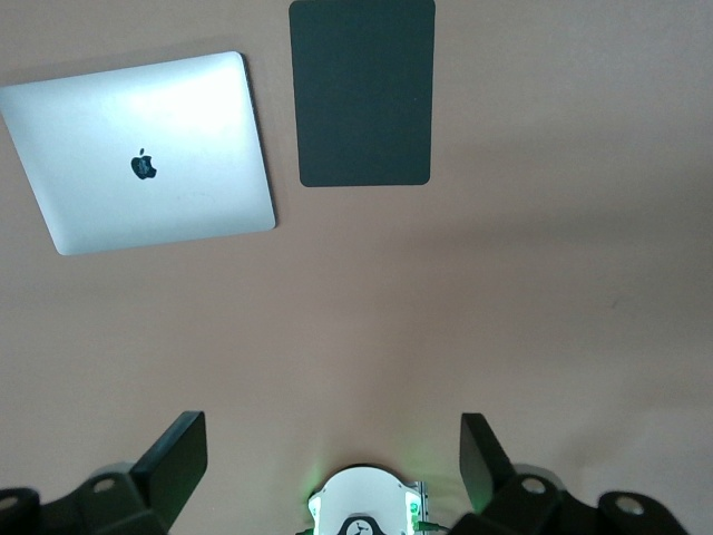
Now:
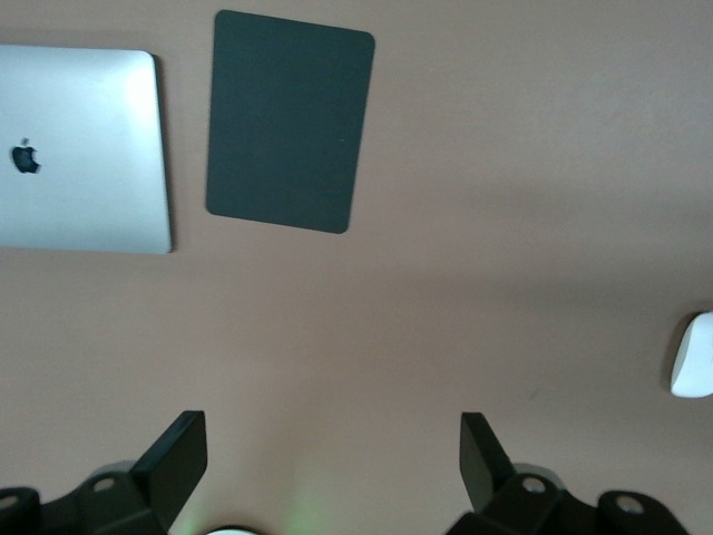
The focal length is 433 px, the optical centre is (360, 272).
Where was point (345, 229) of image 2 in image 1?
[428, 179]
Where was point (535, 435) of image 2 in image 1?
[620, 341]
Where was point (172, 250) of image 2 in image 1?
[276, 225]
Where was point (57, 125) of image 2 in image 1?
[166, 131]
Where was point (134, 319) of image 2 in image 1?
[249, 293]
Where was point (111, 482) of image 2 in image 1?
on the gripper
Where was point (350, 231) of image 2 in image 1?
[431, 181]
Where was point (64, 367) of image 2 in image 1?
[194, 345]
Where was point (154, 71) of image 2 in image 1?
[243, 68]
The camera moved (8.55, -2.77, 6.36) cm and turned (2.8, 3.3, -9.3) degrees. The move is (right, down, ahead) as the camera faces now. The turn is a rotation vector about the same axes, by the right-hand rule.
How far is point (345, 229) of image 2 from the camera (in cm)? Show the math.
Match in image 1: (428, 179)
Lens distortion: small
With the camera's turn undone = (428, 179) rotated by (-2.8, -3.3, 9.3) degrees = (414, 211)
Parallax in x = 414 - 345 = 69 px
Pixels from centre = 414 - 360 = 54 px
Depth = (focal length × move right - pixels from centre × move ahead) / parallax = (433 × 8.55 - 54 × 6.36) / 69 = (3702.15 - 343.44) / 69 = 3358.71 / 69 = 48.7 cm
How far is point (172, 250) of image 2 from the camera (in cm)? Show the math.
Match in image 1: (276, 225)
Lens distortion: small
With the camera's turn undone = (276, 225) rotated by (-2.8, -3.3, 9.3) degrees = (257, 231)
Parallax in x = 257 - 172 = 85 px
Pixels from centre = 257 - 360 = -103 px
Depth = (focal length × move right - pixels from centre × move ahead) / parallax = (433 × 8.55 - (-103) × 6.36) / 85 = (3702.15 - (-655.08)) / 85 = 4357.23 / 85 = 51.3 cm
